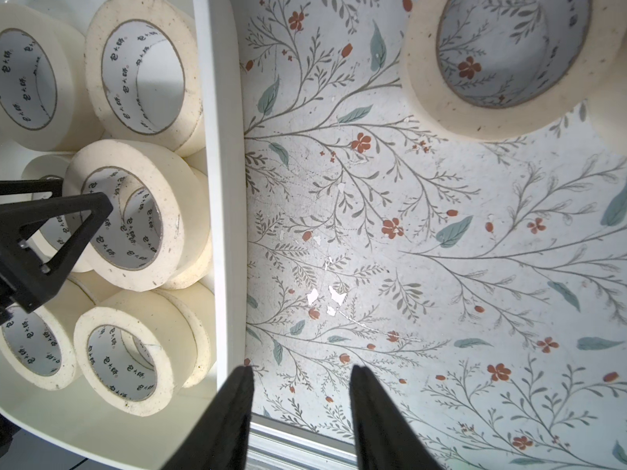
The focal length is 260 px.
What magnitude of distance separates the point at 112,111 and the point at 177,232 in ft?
0.415

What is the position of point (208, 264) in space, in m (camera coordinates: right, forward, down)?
(-0.099, 0.245, 0.025)

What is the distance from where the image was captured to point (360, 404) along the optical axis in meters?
0.083

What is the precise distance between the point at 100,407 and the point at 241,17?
40.5 centimetres

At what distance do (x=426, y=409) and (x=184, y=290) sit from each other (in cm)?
27.8

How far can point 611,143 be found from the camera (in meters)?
0.195

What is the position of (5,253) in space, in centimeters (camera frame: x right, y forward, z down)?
(-19.8, 16.3, 1.1)

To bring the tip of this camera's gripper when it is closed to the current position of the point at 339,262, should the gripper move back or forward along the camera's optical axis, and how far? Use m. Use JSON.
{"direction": "forward", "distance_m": 0.163}

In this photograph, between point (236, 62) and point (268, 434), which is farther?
point (268, 434)

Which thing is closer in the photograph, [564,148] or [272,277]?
[564,148]

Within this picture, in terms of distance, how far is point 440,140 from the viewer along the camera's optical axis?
0.215 meters

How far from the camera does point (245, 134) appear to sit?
9.65 inches

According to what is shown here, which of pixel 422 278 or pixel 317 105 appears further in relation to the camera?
pixel 422 278

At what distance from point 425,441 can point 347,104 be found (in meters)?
0.332

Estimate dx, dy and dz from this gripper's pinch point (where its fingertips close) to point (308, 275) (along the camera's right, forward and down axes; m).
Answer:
(-0.004, 0.174, -0.011)

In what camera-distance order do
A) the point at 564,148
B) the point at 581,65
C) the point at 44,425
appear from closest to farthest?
1. the point at 581,65
2. the point at 564,148
3. the point at 44,425

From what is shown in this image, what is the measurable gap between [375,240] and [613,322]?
20.1 cm

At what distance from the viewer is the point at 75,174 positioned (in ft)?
0.675

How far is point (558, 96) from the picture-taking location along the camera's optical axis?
0.542 ft

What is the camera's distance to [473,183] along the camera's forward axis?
0.718ft

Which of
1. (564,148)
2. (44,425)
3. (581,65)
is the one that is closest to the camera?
(581,65)

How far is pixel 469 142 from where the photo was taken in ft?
0.696

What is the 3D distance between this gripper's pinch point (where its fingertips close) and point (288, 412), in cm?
27.3

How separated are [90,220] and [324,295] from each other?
21.1 centimetres

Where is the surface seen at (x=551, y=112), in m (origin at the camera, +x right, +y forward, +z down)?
(0.148, 0.168, -0.071)

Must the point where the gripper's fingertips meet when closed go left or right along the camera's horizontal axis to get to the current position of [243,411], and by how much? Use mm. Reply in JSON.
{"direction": "left", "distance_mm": 20}

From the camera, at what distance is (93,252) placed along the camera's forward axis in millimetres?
223
